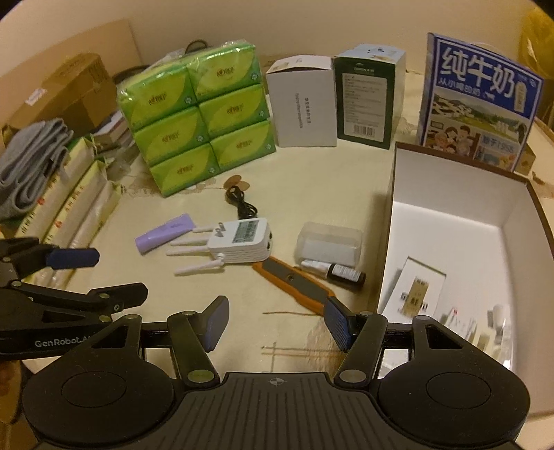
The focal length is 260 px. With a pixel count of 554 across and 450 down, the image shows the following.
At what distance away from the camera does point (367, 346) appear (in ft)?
0.234

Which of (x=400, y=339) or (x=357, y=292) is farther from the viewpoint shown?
(x=357, y=292)

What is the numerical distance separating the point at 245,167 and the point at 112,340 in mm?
499

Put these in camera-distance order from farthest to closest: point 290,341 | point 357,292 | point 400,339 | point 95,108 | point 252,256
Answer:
point 95,108, point 252,256, point 357,292, point 290,341, point 400,339

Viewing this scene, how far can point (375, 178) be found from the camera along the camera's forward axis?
459mm

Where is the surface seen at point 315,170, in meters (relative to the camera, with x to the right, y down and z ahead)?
(0.076, -0.136, 0.494)

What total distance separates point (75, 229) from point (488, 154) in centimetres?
84.8

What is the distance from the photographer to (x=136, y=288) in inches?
6.72

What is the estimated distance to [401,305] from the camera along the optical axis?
10.27 inches

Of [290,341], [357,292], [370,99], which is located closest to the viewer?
[290,341]

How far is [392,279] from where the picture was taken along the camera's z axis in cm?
32.2

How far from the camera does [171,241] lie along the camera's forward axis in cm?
42.4

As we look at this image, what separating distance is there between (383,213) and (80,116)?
2.514 feet

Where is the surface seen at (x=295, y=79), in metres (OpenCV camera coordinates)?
(0.037, -0.312, 0.432)

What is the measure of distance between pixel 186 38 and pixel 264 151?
38.08 inches

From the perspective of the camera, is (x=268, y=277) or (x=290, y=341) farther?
(x=268, y=277)

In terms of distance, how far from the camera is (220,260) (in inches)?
14.03

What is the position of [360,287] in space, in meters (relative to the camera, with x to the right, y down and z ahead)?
(0.105, 0.060, 0.313)

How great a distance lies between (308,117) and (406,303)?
0.410 metres

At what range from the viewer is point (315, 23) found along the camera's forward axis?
0.813 m

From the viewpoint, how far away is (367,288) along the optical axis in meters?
0.322

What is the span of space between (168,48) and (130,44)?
234mm

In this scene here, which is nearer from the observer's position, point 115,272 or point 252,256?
point 252,256
